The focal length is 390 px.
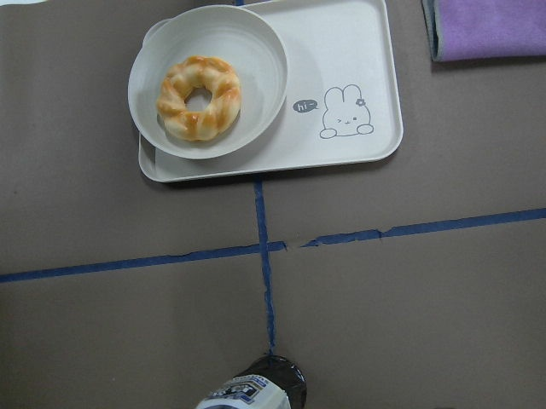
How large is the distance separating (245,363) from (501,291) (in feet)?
0.877

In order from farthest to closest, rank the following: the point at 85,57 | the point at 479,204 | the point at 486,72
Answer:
the point at 85,57 > the point at 486,72 > the point at 479,204

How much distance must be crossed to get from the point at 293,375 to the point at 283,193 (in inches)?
7.46

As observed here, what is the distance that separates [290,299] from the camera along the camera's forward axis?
421 mm

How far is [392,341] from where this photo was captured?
394 mm

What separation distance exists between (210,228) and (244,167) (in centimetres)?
8.1

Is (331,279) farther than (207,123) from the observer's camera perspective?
No

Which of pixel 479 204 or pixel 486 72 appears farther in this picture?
pixel 486 72

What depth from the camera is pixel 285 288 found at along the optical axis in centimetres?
42.4

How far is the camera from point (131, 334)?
44.4cm

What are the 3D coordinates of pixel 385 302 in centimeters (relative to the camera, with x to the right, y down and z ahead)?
(11.4, 10.1, 40.3)

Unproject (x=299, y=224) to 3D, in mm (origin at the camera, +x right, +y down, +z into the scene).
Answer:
(28, 24, 437)

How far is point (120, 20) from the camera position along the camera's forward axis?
0.546m

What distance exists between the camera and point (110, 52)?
0.536 metres

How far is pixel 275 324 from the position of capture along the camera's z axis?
16.47 inches

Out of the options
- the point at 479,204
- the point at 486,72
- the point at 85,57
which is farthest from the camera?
the point at 85,57

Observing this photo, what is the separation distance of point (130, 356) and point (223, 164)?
241 mm

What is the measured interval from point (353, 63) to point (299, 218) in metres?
0.195

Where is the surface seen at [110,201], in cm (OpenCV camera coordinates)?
(-20.1, -0.2, 48.5)

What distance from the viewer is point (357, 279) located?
0.413 metres

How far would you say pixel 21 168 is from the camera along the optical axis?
0.521m

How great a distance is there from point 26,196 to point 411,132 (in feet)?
1.583

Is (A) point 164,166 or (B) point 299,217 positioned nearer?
(B) point 299,217
